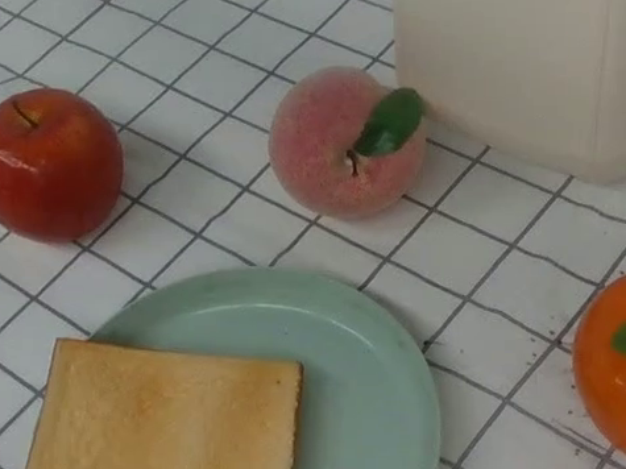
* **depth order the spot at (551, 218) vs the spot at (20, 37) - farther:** the spot at (20, 37)
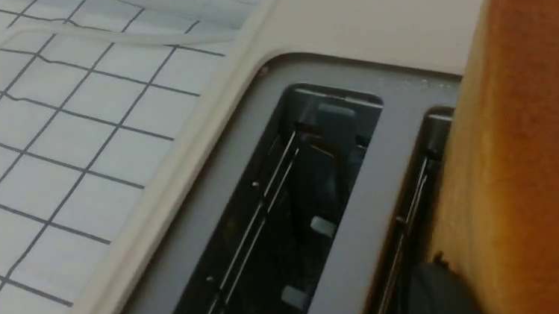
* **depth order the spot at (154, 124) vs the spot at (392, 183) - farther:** the spot at (154, 124)
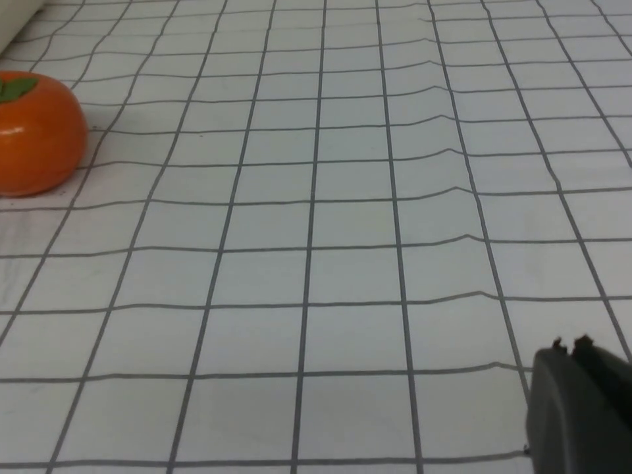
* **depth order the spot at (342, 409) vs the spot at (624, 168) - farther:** the spot at (624, 168)
